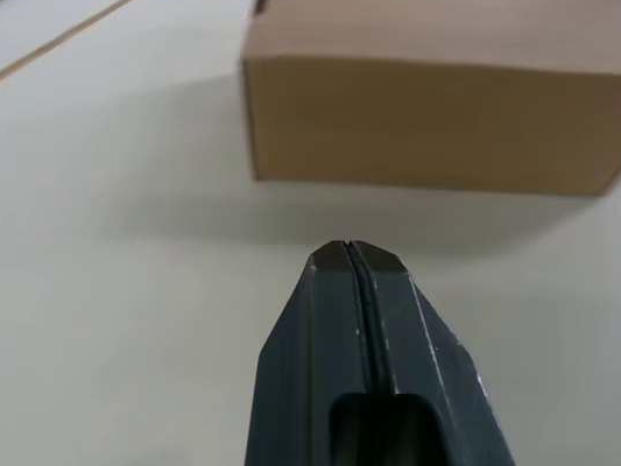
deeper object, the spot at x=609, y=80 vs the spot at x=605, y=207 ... the spot at x=605, y=207
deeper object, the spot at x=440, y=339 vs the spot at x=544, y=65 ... the spot at x=544, y=65
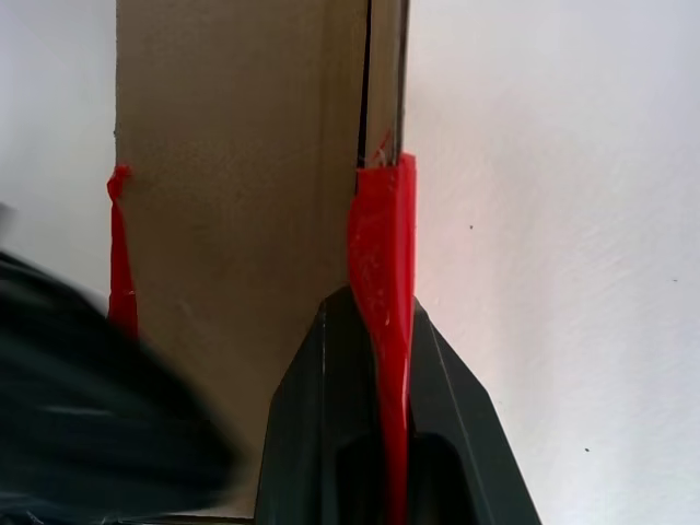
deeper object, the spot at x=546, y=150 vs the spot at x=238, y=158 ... the spot at x=546, y=150
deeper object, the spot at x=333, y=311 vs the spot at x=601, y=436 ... the spot at x=601, y=436
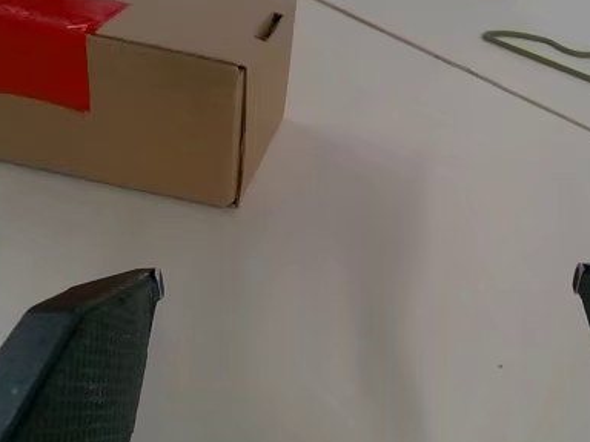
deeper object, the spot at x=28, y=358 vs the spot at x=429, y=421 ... the spot at x=429, y=421
